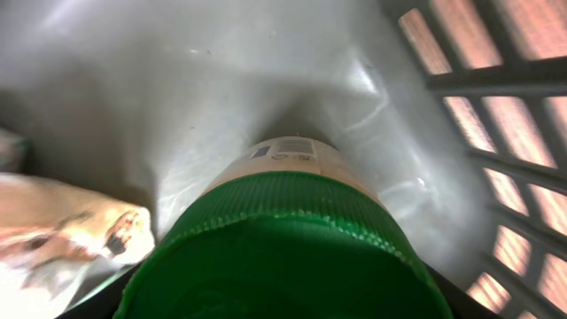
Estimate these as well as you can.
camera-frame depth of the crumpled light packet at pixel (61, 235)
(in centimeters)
11.8 cm
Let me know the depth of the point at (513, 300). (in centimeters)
11.7 cm
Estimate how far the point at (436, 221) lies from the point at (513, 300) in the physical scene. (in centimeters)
4.2 cm
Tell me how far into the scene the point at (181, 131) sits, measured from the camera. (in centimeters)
14.4 cm
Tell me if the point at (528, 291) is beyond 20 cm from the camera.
no
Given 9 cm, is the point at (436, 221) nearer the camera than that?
no
